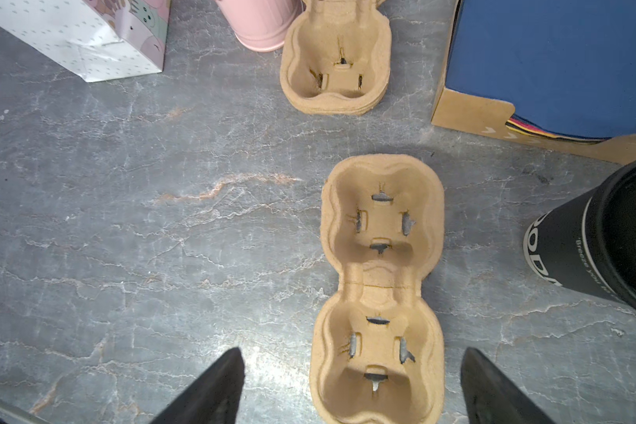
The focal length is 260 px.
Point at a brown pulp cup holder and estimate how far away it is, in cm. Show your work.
Location: (337, 40)
Endpoints: (283, 50), (390, 51)
Apparent size = sqrt((390 - 283)^2 + (51 - 50)^2) = 107 px
Real size ≈ 10.3 cm
Distance = focal length * real size / apparent size = 260 * 10.3 / 107 = 25.0 cm
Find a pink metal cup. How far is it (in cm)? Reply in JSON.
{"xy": [259, 11], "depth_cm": 27.6}
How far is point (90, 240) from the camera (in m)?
0.309
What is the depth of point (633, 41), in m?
0.238
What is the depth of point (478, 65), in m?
0.251
